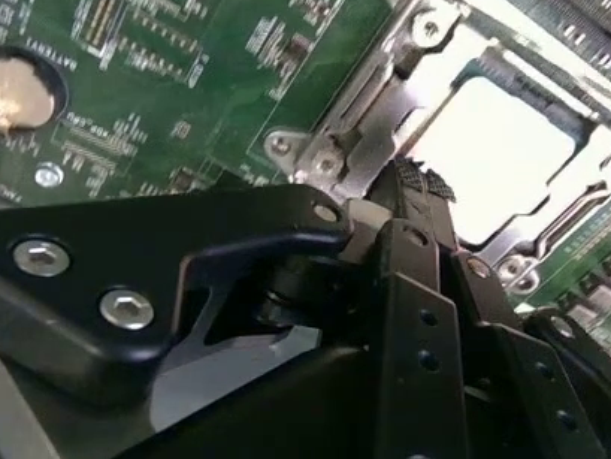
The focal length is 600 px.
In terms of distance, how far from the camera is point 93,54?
0.520 ft

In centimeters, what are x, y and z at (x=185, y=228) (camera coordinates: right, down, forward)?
(-1.8, 0.0, 9.1)

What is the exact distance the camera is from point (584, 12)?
0.455ft

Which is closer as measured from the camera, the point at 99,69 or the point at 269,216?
the point at 269,216

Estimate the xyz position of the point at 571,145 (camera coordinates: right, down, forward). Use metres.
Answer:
(0.072, -0.023, 0.155)

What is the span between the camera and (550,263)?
0.619 ft

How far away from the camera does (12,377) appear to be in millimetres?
71

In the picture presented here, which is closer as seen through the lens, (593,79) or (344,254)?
(344,254)

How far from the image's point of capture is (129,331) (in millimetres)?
71

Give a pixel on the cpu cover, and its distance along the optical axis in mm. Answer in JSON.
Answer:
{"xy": [408, 38], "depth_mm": 144}

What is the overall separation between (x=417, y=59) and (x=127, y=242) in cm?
9.3

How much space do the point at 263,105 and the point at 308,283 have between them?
7.0 cm

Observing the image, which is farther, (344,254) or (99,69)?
(99,69)

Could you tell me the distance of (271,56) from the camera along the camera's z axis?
0.155m

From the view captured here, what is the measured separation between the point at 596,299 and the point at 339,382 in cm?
14.3

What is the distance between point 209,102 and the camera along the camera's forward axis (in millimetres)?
164

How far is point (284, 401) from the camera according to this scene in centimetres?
7.4

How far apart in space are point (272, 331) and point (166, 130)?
0.273 ft
